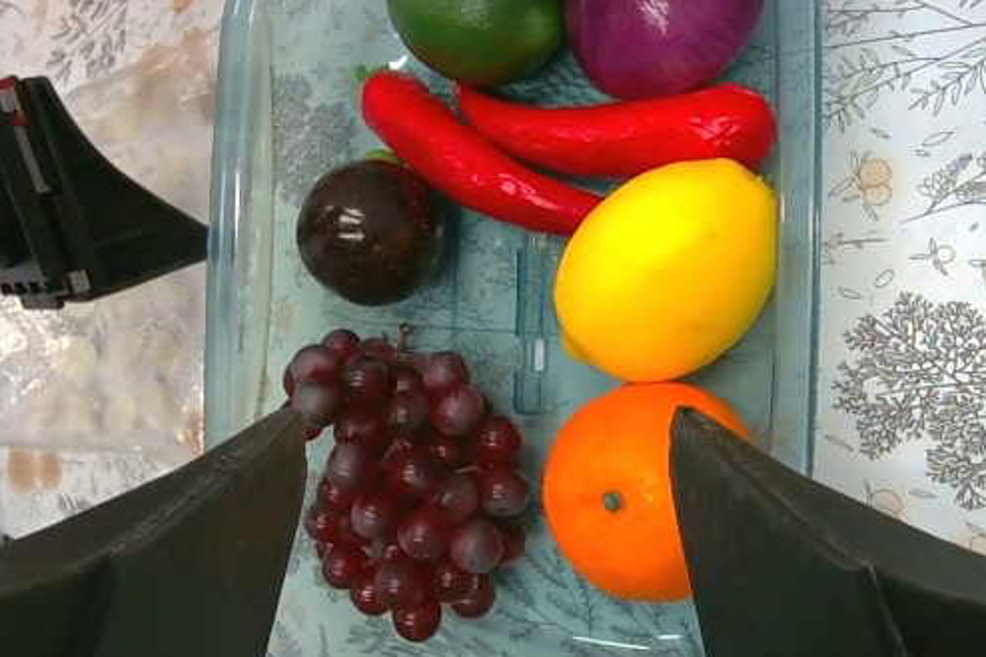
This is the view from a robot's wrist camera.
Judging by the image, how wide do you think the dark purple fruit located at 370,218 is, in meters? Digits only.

0.062

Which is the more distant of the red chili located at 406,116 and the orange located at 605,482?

red chili

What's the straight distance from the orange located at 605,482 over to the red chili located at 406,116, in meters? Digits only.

0.178

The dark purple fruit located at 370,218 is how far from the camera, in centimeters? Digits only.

32.1

